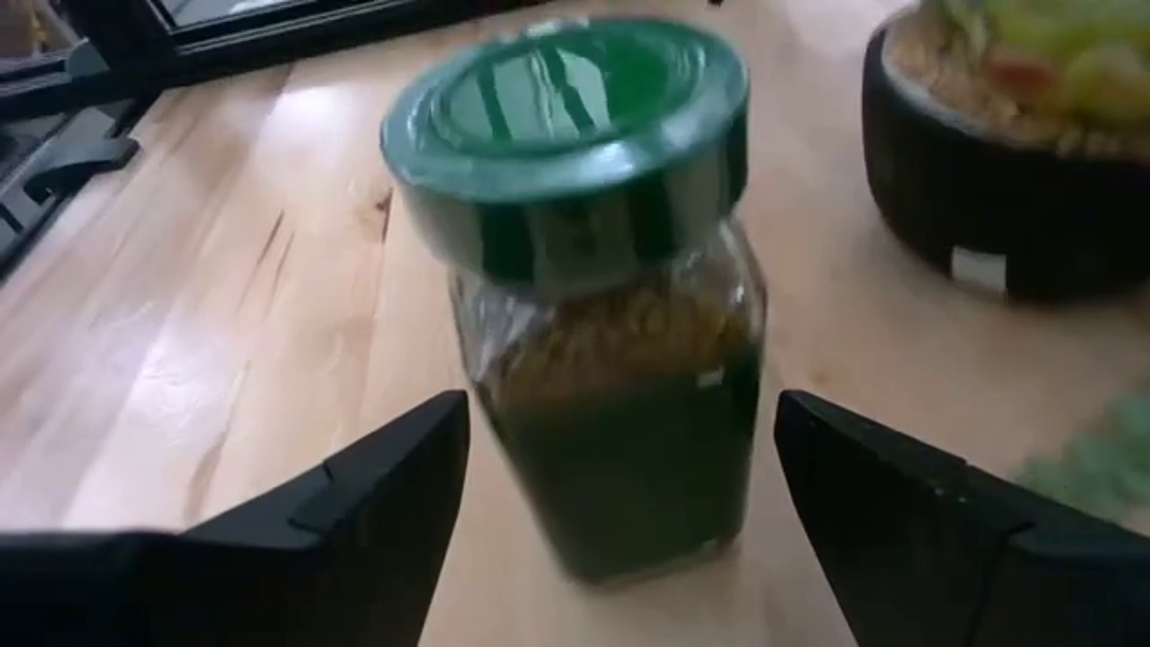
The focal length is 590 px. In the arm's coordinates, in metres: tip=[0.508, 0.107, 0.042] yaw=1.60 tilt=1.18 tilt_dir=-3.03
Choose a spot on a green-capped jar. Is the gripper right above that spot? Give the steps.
Green-capped jar: pixel (565, 141)
Going straight down, the gripper lands at: (628, 419)
Offset right in the image ≈ 0.001 m
Offset up in the image ≈ -0.011 m, after correcting for the viewing angle (in raw pixels, the point is above the landing spot)
Image right, in the arm's axes = (cos(yaw), sin(yaw)) = (cos(1.60), sin(1.60)) = (-0.029, 1.000)
Image up, in the arm's axes = (-sin(yaw), cos(yaw)) = (-1.000, -0.029)
Move = offset right × image right + offset up × image up = 0.001 × (-0.029, 1.000) + (-0.011) × (-1.000, -0.029) = (0.011, 0.001) m
Target = tip + move = (0.508, 0.107) + (0.011, 0.001) = (0.519, 0.108) m
Length of the move = √(0.011² + 0.001²) = 0.011 m
Lined up (within 0.02 m)? 0.011 < 0.02, so yes
